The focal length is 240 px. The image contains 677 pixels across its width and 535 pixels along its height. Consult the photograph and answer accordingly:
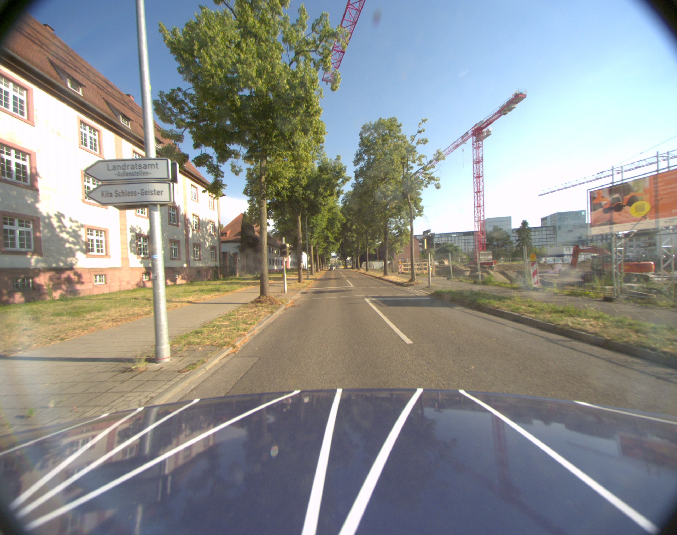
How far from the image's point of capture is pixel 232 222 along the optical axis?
52.8 m

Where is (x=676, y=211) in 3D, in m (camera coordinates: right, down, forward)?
(11.26, -1.96, 7.95)

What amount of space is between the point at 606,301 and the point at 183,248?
29515 millimetres

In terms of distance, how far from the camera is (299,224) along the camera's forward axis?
821 inches

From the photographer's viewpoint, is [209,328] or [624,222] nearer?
[209,328]

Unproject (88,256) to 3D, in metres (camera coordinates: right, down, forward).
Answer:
(-15.47, -0.81, 14.61)

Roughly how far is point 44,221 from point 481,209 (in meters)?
87.6

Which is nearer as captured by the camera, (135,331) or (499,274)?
(135,331)

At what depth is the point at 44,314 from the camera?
25.9 feet

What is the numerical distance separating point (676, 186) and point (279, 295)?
53.7ft

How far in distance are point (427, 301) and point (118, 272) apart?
2038 cm

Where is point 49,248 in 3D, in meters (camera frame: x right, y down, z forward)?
(-15.45, -1.15, 12.66)

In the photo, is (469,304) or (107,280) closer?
(469,304)

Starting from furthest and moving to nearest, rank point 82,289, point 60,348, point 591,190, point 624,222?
1. point 82,289
2. point 591,190
3. point 624,222
4. point 60,348

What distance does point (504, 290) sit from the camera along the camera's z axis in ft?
37.5

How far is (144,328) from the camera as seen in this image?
6810mm

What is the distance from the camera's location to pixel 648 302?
6.77 m

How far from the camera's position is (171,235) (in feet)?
73.3

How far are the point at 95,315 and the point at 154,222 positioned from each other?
1522cm

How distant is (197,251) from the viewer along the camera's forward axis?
2643 cm

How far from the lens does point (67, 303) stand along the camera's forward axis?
1080 cm

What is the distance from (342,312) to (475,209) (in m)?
81.0

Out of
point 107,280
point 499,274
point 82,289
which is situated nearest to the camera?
point 82,289
